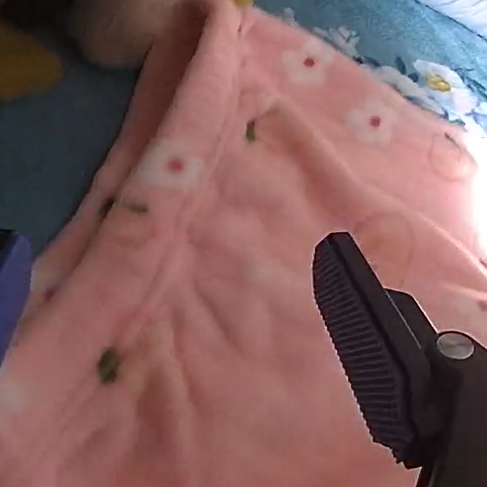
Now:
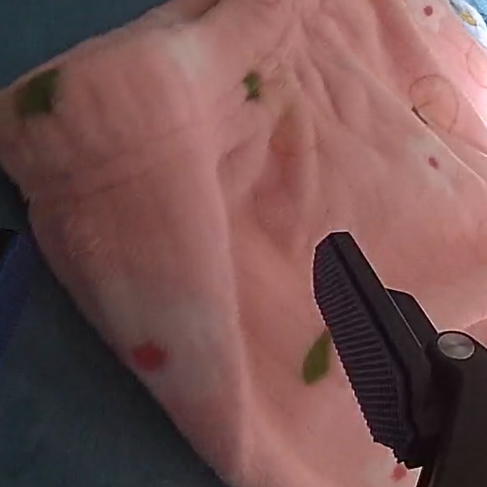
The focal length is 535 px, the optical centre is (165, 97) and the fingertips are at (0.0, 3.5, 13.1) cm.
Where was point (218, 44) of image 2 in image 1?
[58, 346]
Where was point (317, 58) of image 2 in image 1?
[203, 281]
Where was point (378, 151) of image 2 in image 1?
[279, 370]
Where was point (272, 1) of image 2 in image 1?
[143, 236]
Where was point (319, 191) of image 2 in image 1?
[196, 450]
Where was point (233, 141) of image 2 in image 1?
[81, 439]
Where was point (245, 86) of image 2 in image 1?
[98, 370]
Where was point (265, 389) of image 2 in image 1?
out of view
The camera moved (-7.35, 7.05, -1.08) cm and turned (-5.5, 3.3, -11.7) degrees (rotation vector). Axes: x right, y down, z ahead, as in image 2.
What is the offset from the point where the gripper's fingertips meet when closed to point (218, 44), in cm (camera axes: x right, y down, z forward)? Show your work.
Match in image 1: (58, 346)
Lens distortion: large, but it mostly cancels out here
Corrected for the turn = (58, 346) rotated by (5.5, -3.3, 11.7) degrees = (-12, 261)
Shift in x = -12 - 218 = -230 px
Pixels from centre = -12 - 165 = -177 px
Depth = (focal length · move right - pixels from centre · move ahead) / shift = (535 · (-7.35) - (-177) · (-1.08)) / (-230) = (-3932.25 - 191.16) / (-230) = -4123.41 / (-230) = 17.9 cm
Right of the camera = (x - centre x) · depth / focal length = (218 - 165) · 17.9 / 535 = 1.8 cm
Down from the camera = (y - centre y) · depth / focal length = (44 - 97) · 17.9 / 535 = -1.8 cm
Offset = (right, down, depth) - fingertips = (1.8, -1.8, 17.9) - (0.0, 3.5, 13.1) = (1.8, -5.3, 4.8) cm
Between the fingers? no
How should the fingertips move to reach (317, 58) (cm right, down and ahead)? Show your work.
Match in image 1: (203, 281)
Lens distortion: small
Corrected for the turn = (203, 281) rotated by (5.5, -3.3, 11.7) degrees = (140, 226)
Shift in x = 140 - 317 = -177 px
Pixels from centre = 140 - 165 = -25 px
Depth = (focal length · move right - pixels from centre · move ahead) / shift = (535 · (-7.35) - (-25) · (-1.08)) / (-177) = (-3932.25 - 27) / (-177) = -3959.25 / (-177) = 22.4 cm
Right of the camera ≈ 6.5 cm
Down from the camera ≈ -1.7 cm
Offset = (right, down, depth) - fingertips = (6.5, -1.7, 22.4) - (0.0, 3.5, 13.1) = (6.5, -5.2, 9.3) cm
Between the fingers? no
